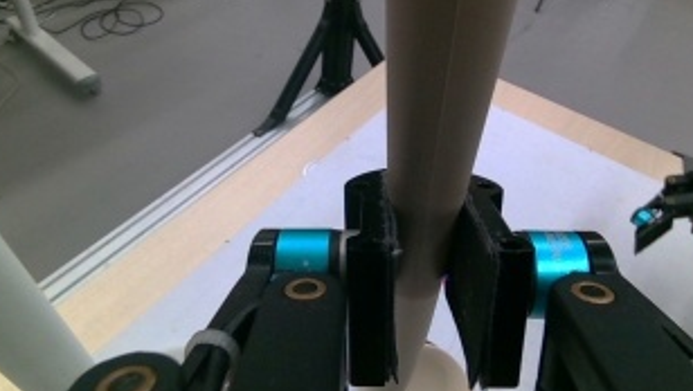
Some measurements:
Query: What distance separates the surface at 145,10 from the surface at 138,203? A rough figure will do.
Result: Between the surface at 145,10 and the surface at 138,203, the distance is 4 ft.
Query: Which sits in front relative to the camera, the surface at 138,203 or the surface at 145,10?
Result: Of the surface at 138,203 and the surface at 145,10, the camera is closer to the surface at 138,203.
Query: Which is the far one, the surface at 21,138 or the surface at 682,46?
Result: In this photo, of the surface at 21,138 and the surface at 682,46, the more distant one is the surface at 682,46.
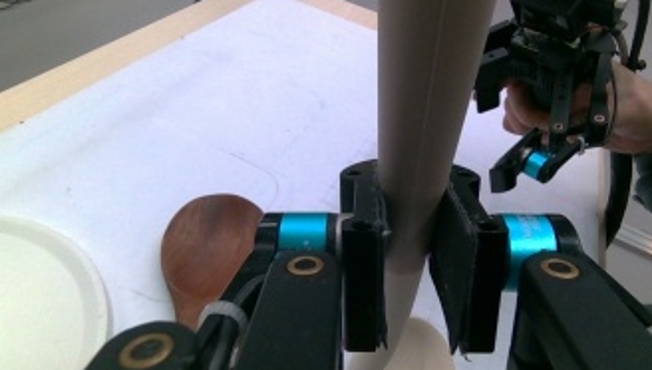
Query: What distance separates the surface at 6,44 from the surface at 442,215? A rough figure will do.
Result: Between the surface at 6,44 and the surface at 442,215, the distance is 6 ft.
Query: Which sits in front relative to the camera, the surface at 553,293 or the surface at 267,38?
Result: Of the surface at 553,293 and the surface at 267,38, the camera is closer to the surface at 553,293.
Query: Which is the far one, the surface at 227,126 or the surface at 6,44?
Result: In this photo, of the surface at 227,126 and the surface at 6,44, the more distant one is the surface at 6,44.
